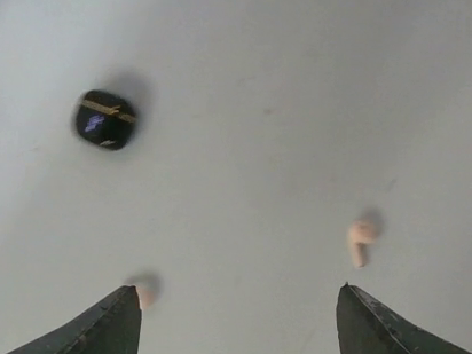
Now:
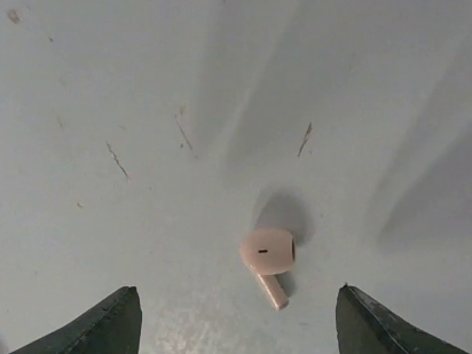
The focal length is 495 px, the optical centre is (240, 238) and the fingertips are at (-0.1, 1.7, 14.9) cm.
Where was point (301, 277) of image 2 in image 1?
[375, 254]
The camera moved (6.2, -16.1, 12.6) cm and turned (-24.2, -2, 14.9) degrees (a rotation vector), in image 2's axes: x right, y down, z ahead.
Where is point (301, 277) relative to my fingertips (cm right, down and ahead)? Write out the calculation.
Match in image 1: (375, 254)
Lens distortion: small
With the camera's turn undone = (375, 254) rotated by (24.2, 2, -14.9) degrees = (378, -8)
Disparity in y = -8 - 277 = -285 px
Pixels from centre = -8 - 238 = -246 px
Depth = (focal length * move down - pixels from centre * move ahead) / disparity = (495 * (-16.1) - (-246) * 12.6) / (-285) = (-7969.5 - (-3099.6)) / (-285) = -4869.9 / (-285) = 17.1 cm
Right of the camera = (x - centre x) * depth / focal length = (301 - 240) * 17.1 / 495 = 2.1 cm
Down from the camera = (y - centre y) * depth / focal length = (277 - 238) * 17.1 / 495 = 1.3 cm
From the fingertips = (right, down, depth) - fingertips = (2.1, 1.3, 17.1) - (-0.1, 1.7, 14.9) = (2.2, -0.4, 2.2) cm
Between the fingers? no
